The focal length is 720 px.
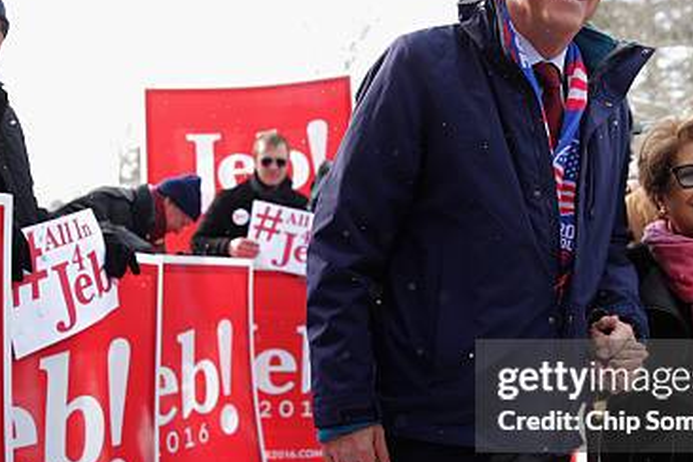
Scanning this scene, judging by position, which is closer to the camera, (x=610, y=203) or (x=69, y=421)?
(x=610, y=203)

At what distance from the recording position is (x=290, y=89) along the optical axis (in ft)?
17.5

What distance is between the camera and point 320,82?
5332 mm

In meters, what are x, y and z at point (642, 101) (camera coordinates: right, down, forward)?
(7.50, -3.27, 18.17)

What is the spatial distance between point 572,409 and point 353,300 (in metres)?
0.62

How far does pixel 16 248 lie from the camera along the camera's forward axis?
2358 millimetres

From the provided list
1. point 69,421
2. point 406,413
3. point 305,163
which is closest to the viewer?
point 406,413

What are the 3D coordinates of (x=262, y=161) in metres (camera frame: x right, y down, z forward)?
(-0.54, -0.44, 4.73)

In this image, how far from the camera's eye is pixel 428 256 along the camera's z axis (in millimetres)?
1493

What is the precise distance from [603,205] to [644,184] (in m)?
0.58

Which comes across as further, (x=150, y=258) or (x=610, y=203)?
(x=150, y=258)

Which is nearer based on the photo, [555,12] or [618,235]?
[555,12]

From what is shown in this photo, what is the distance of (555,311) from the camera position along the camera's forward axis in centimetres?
154

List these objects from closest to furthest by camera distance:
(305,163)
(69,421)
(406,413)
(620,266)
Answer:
(406,413) < (620,266) < (69,421) < (305,163)

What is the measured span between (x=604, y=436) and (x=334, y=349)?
1008 millimetres

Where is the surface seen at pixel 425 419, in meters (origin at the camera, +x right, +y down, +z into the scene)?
(0.16, 0.39, 1.45)

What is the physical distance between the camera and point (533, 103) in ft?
5.13

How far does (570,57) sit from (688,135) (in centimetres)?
54

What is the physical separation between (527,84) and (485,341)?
1.84 feet

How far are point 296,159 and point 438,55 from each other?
3.87 m

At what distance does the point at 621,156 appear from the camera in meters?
1.82

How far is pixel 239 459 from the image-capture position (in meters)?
3.95

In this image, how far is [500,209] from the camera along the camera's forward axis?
4.82 ft
